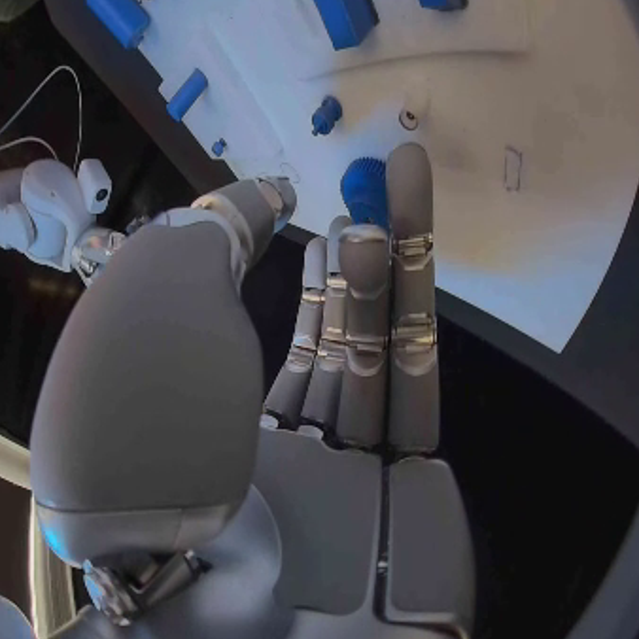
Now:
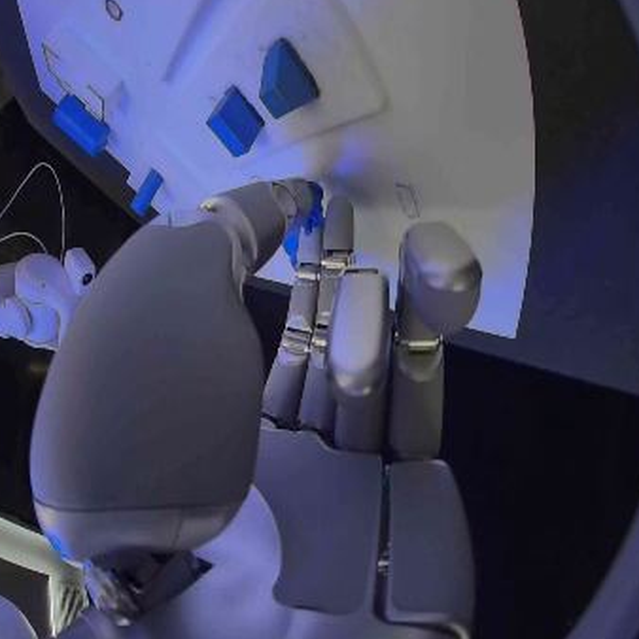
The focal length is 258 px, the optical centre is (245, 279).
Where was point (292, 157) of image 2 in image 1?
[390, 79]
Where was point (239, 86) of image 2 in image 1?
out of view
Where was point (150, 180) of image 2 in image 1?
[191, 83]
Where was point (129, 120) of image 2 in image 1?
[178, 6]
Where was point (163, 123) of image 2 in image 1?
[225, 12]
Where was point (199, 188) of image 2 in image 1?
[250, 102]
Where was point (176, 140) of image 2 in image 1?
[237, 36]
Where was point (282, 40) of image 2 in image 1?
out of view
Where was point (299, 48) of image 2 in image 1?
out of view
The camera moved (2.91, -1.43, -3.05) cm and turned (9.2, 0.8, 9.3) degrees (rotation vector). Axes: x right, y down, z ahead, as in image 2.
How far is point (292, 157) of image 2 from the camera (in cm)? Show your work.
Same point in image 1: (390, 79)
Lens distortion: too large to triangulate
Depth: about 14.1 cm
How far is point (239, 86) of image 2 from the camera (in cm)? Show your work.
Same point in image 1: out of view, so can't triangulate
Depth: about 10.8 cm
